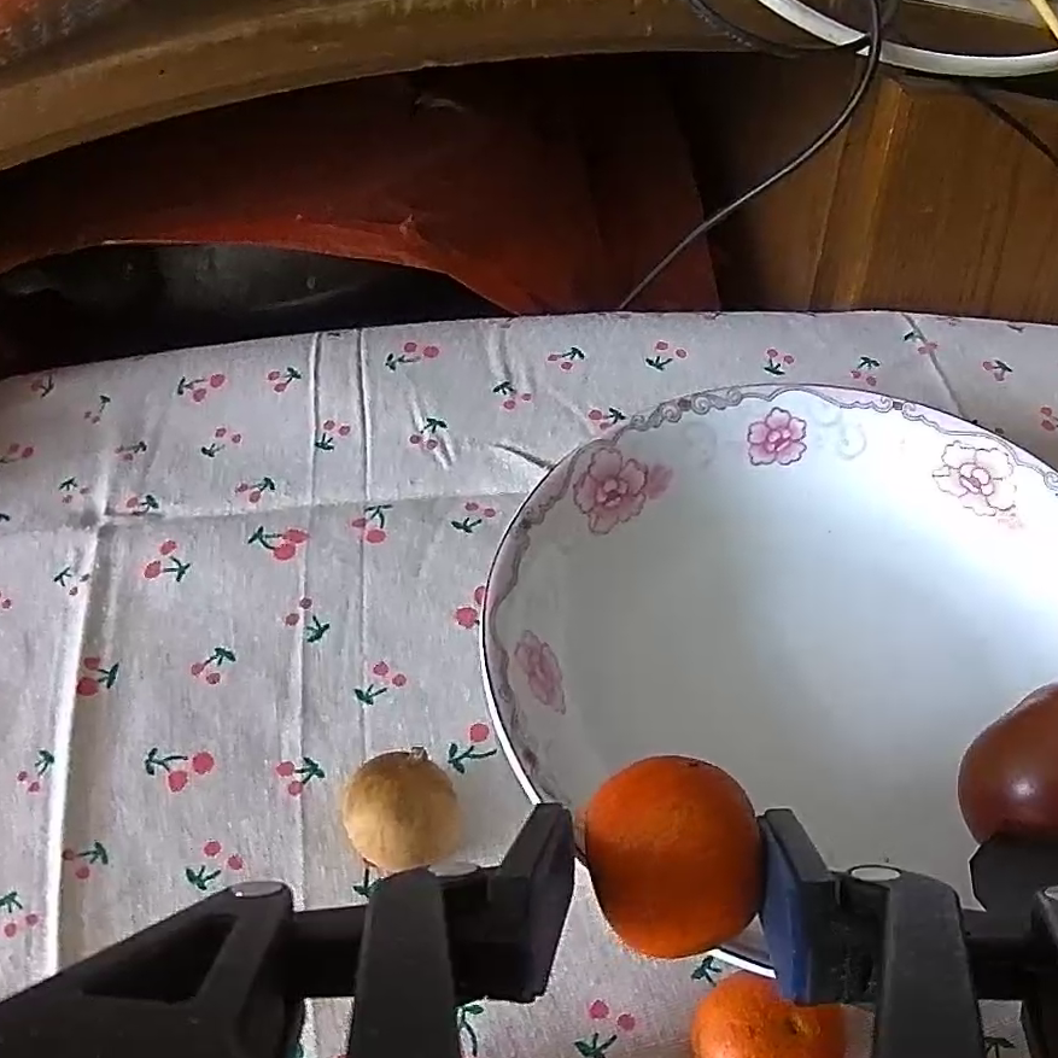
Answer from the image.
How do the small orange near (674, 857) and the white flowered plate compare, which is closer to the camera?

the small orange

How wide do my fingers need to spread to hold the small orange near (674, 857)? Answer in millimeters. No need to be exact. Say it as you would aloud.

twenty-seven millimetres

